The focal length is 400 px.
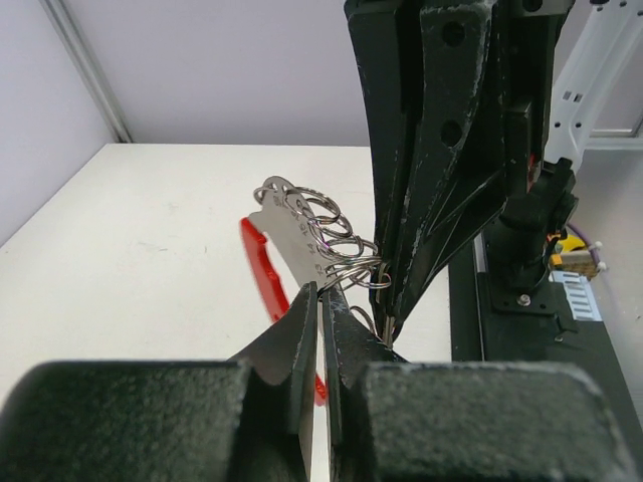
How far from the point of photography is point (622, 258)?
0.494 m

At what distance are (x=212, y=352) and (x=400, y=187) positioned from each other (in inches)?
14.35

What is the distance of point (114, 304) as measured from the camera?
1.701ft

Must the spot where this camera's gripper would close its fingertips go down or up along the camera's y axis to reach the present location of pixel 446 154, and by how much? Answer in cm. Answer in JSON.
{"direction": "up", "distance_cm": 5.2}

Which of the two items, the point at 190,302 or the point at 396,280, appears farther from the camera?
the point at 190,302

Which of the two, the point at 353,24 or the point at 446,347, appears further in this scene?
the point at 446,347

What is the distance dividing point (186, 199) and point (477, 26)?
1.999 ft

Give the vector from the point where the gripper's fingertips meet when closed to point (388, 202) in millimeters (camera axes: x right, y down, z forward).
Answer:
(29, -36, 17)

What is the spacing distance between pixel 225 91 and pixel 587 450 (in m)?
0.822

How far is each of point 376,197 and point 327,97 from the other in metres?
0.612

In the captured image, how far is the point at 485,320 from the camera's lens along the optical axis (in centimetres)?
45.0

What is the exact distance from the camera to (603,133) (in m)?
0.663

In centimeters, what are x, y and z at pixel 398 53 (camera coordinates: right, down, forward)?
(2.7, -7.1, 14.5)

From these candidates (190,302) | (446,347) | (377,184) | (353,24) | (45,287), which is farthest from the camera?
(45,287)

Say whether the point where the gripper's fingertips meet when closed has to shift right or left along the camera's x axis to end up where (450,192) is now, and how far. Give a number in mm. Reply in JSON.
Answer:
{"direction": "right", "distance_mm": 55}

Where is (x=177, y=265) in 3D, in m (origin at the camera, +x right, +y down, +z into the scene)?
(-0.208, 0.026, 0.559)

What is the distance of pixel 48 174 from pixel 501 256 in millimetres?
772

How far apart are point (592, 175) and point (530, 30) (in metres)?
0.586

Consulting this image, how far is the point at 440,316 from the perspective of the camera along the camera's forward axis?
0.464 metres

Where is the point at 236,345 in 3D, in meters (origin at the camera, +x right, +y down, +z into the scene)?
(-0.102, 0.115, 0.459)

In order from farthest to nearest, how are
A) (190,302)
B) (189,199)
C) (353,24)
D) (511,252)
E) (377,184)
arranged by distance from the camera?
1. (189,199)
2. (190,302)
3. (511,252)
4. (377,184)
5. (353,24)

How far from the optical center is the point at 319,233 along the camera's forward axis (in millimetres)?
163

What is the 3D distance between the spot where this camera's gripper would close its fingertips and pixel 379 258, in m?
0.033

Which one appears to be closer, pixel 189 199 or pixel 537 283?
pixel 537 283

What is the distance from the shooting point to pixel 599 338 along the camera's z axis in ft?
1.377

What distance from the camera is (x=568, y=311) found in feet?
1.459

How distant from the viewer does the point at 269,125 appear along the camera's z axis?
2.591ft
